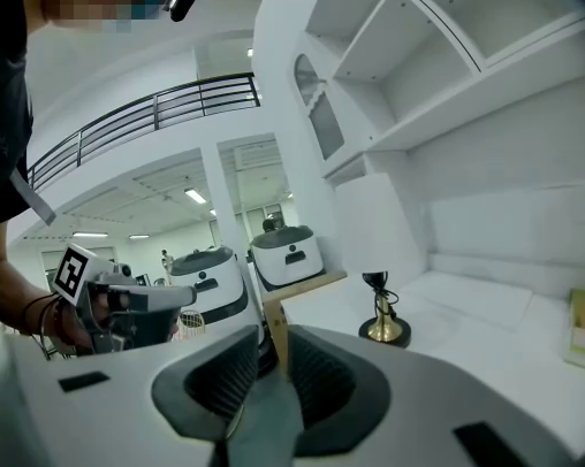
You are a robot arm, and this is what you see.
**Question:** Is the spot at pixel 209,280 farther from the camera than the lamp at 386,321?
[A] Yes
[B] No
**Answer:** A

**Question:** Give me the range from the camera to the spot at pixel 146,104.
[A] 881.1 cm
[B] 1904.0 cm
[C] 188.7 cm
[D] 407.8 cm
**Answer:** C

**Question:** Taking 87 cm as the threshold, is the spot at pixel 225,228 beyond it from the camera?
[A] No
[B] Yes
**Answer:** B

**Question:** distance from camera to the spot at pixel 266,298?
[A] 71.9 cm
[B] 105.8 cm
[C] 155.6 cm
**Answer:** B

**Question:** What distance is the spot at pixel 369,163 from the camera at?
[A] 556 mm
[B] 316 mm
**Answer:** A

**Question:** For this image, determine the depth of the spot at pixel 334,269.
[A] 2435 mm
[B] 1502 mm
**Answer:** B

